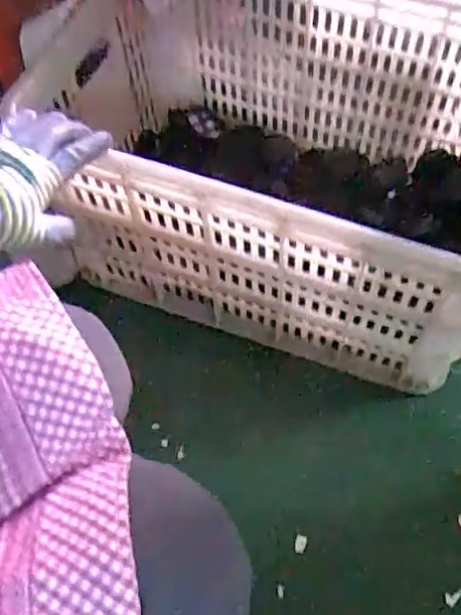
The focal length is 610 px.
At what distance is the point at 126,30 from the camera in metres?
0.987

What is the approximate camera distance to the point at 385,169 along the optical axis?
96.2 centimetres

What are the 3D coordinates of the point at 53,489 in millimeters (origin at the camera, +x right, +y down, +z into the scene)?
(-93, 96, 323)

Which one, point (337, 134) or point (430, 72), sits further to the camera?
point (337, 134)

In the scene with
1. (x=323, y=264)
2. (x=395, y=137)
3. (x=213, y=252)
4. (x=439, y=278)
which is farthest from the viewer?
(x=395, y=137)

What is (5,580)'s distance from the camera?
11.18 inches

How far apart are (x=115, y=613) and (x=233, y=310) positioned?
53.3cm

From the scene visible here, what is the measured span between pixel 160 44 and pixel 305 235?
0.558 metres

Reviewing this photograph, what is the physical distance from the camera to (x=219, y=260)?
69.1cm

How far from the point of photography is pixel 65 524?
303 millimetres

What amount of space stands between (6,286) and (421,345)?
465 mm

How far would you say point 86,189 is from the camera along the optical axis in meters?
0.693

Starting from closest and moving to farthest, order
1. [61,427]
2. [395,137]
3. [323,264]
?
[61,427], [323,264], [395,137]

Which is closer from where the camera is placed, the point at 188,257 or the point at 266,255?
the point at 266,255

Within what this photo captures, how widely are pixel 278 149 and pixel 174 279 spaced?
375 millimetres

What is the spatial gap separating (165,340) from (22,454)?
1.797 feet

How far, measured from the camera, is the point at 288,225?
0.574 meters

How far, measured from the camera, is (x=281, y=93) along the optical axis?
94.6cm

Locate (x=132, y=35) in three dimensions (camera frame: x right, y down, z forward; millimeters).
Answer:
(-151, -424, 976)

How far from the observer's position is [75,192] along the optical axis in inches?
27.91

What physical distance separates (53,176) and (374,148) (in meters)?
0.555

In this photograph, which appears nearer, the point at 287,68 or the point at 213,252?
the point at 213,252

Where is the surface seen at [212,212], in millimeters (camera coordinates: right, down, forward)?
(-17, -94, 612)
